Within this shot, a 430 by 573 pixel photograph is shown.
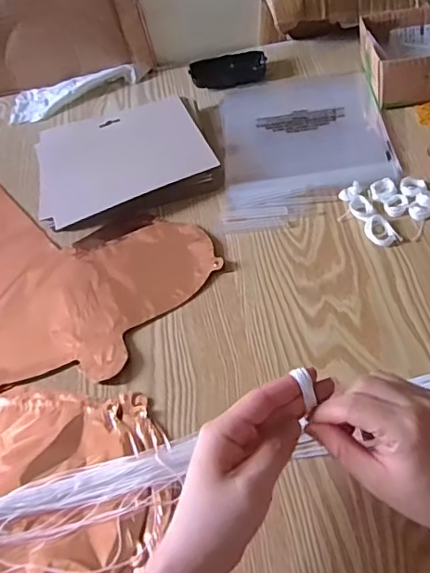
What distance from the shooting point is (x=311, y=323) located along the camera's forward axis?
0.504 m

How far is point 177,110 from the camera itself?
2.254 feet

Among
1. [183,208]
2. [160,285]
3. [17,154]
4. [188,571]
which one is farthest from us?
[17,154]

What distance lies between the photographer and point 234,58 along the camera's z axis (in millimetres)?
766

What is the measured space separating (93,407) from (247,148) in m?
0.358

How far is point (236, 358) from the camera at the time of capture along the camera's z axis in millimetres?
499

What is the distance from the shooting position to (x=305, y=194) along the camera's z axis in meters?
0.596

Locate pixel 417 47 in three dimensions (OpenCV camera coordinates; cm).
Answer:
(28.8, -33.9, 68.2)

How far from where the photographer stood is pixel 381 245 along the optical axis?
1.745ft

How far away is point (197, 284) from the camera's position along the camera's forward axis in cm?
55.3

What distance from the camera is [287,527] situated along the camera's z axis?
1.354 feet

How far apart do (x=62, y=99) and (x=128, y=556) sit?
623 millimetres

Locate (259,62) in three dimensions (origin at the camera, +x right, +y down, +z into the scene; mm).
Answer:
(68, -335, 747)

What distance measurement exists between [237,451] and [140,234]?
1.087 ft

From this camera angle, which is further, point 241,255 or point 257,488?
point 241,255

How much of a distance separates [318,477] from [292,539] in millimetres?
45

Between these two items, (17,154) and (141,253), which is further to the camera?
(17,154)

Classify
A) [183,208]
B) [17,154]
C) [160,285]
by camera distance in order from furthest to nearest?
[17,154], [183,208], [160,285]

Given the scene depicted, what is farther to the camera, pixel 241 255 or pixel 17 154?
pixel 17 154

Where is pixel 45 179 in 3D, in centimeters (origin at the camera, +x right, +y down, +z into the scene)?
(-19.9, -13.4, 65.7)

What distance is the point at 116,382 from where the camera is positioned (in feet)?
1.682

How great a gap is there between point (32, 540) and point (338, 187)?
16.93 inches

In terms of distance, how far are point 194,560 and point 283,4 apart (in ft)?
2.238
